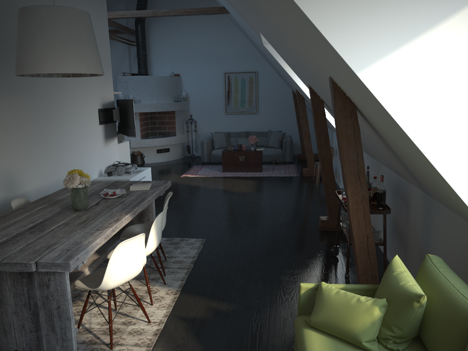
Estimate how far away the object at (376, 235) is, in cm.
371.0
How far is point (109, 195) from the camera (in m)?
4.026
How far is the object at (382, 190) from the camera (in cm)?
366.1
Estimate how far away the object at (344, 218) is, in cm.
415.7
